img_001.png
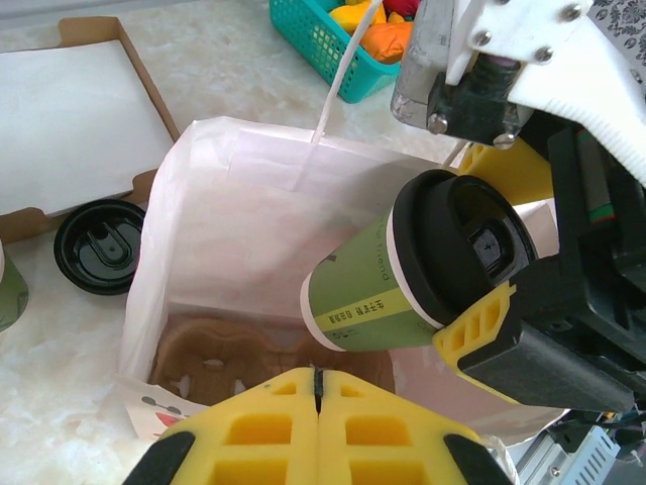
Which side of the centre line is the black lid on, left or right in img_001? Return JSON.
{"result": "left"}
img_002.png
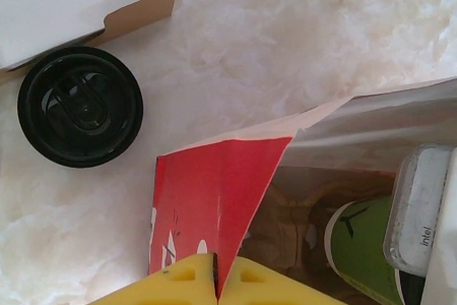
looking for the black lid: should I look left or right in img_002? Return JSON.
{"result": "left"}
